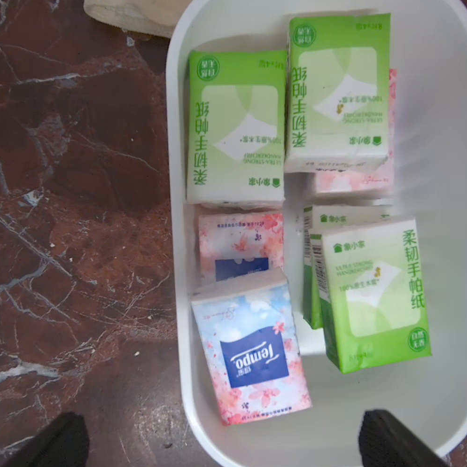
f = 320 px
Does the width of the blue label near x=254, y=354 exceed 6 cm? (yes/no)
No
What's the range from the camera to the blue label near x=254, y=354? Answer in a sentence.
Its depth is about 17.0 cm.
